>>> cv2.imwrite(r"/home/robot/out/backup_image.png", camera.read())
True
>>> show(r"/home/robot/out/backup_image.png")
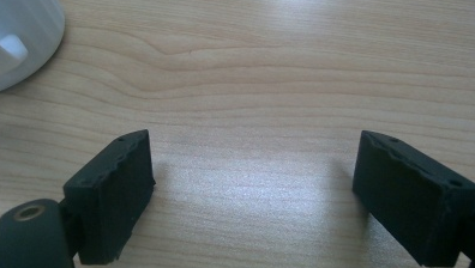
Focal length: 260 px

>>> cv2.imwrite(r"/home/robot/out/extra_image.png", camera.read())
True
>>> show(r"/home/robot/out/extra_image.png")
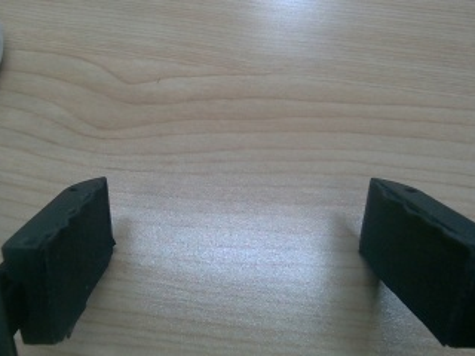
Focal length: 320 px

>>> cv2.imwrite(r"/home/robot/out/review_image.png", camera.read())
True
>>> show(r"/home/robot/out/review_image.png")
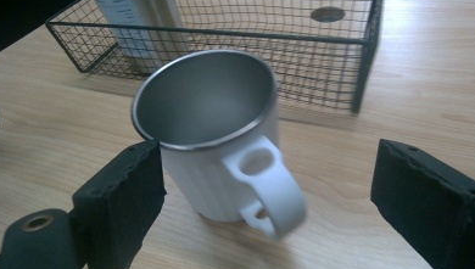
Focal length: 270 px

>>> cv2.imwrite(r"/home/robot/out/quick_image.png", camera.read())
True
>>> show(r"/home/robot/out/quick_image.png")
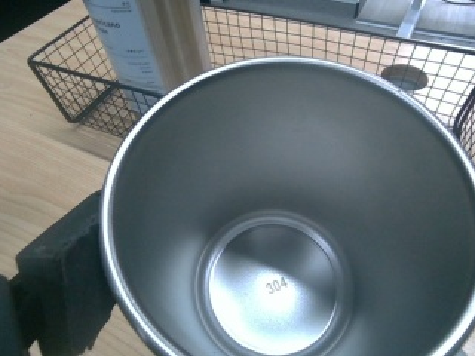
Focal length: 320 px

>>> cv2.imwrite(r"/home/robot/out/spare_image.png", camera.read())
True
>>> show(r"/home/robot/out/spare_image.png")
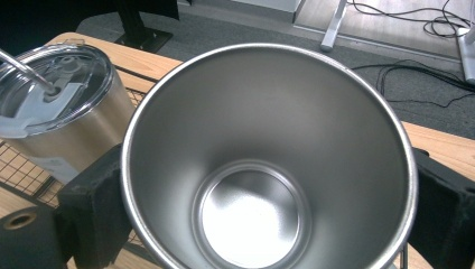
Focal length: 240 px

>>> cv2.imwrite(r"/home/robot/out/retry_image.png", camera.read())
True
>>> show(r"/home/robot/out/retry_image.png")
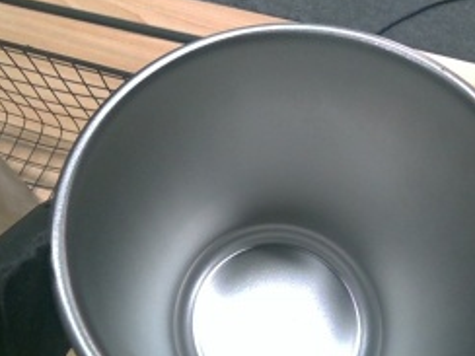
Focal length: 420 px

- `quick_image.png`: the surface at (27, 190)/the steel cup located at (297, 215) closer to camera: steel cup located at (297, 215)
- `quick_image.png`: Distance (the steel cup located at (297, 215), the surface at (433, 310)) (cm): 5.4
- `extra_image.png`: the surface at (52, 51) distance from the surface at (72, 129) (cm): 4.8
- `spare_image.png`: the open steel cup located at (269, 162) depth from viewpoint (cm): 11.4
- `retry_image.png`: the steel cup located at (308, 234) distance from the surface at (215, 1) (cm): 132.5
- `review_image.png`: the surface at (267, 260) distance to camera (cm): 18.4
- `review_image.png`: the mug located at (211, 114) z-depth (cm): 20.9
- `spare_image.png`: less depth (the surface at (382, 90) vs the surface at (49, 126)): surface at (49, 126)
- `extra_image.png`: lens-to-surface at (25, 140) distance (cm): 11.7
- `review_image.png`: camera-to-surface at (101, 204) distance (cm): 6.1
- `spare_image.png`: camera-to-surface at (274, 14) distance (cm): 164.6
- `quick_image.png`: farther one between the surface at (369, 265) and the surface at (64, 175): surface at (64, 175)
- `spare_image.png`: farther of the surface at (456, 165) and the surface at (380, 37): surface at (380, 37)
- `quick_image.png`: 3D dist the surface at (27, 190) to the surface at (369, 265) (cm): 31.6
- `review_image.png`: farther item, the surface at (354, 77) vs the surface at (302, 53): surface at (302, 53)
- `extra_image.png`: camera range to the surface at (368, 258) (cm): 10.1
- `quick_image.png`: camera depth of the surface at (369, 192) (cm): 9.0
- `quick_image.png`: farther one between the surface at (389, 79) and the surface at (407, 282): surface at (389, 79)
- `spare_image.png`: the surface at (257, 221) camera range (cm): 10.3
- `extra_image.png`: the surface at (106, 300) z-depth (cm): 9.4
